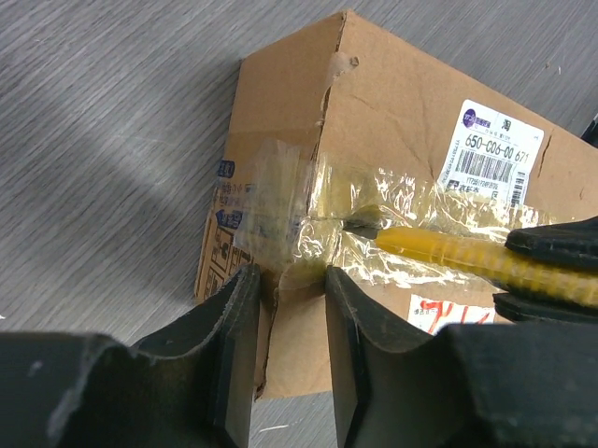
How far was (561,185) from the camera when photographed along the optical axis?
0.217 meters

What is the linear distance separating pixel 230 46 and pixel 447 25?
0.178 m

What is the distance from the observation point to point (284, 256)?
5.32 inches

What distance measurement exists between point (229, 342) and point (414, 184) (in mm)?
112

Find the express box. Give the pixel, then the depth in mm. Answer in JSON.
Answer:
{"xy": [402, 112], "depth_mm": 145}

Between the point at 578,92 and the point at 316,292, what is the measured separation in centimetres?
42.6

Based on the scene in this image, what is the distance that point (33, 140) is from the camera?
0.160 metres

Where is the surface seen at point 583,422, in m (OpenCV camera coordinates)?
(0.023, 0.016, 0.030)

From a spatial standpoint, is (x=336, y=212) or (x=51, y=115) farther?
(x=51, y=115)

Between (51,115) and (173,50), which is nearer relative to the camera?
(51,115)

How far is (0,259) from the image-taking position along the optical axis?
163mm

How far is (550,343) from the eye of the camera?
0.034 metres

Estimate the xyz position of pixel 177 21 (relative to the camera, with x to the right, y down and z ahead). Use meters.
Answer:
(-0.061, -0.102, 0.181)

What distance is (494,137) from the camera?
6.97 inches

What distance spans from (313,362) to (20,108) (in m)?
0.165

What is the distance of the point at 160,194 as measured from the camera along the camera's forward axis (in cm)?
19.3

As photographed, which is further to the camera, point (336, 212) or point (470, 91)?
point (470, 91)

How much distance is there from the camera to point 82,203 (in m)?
0.175
